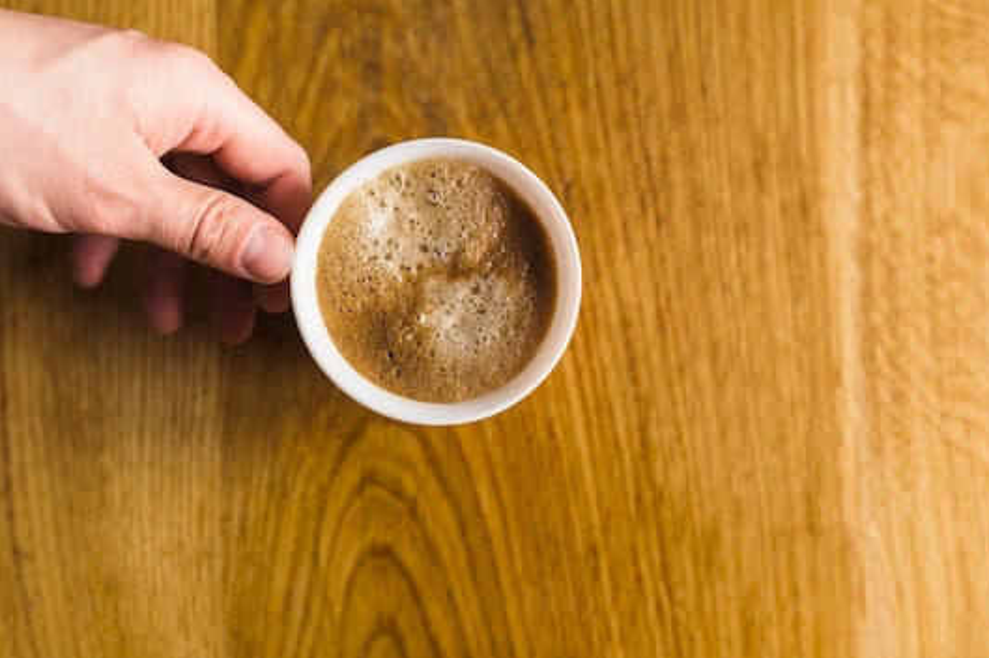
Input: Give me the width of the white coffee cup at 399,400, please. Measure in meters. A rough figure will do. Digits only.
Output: 0.08
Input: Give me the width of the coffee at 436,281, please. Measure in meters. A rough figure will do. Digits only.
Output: 0.07
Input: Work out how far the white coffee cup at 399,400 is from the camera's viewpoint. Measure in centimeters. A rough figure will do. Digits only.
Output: 41
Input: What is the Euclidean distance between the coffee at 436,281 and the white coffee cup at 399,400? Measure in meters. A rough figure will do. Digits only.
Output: 0.04
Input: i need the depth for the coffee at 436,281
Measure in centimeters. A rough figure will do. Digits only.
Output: 42
